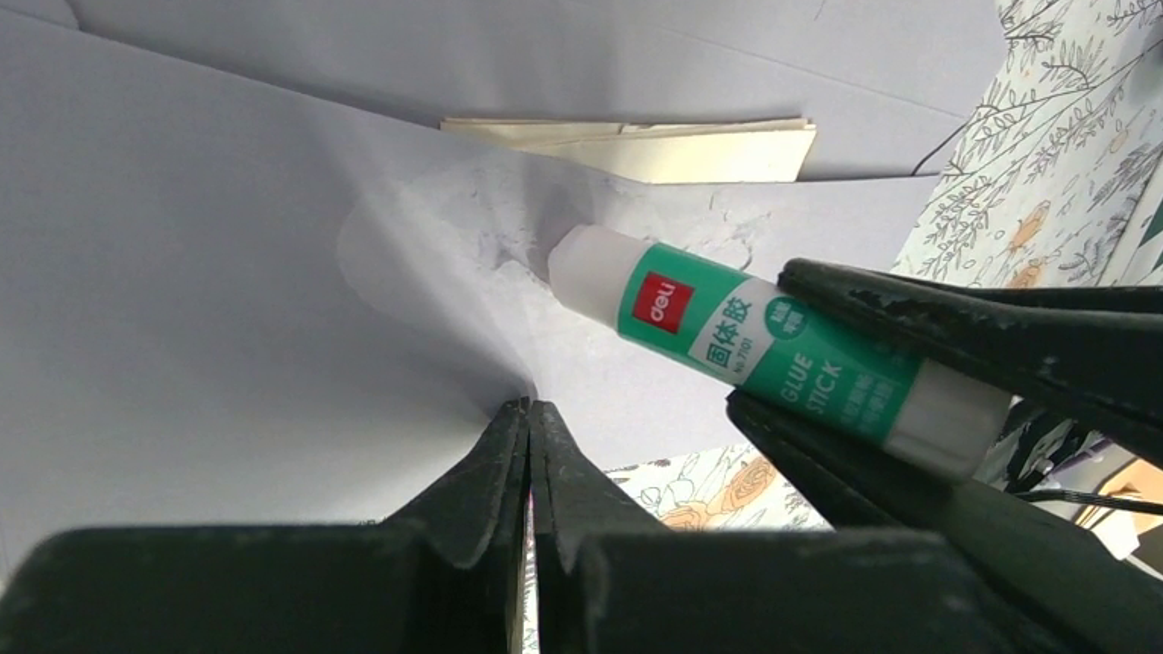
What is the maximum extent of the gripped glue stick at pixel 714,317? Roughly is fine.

Around 8 cm, longest side.

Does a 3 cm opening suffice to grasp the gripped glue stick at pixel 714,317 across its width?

yes

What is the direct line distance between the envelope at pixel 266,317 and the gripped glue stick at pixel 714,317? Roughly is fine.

Just about 7 cm.

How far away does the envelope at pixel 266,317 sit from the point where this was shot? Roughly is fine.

That's 11 cm.

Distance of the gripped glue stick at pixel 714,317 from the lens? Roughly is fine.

Somewhere near 11 cm.

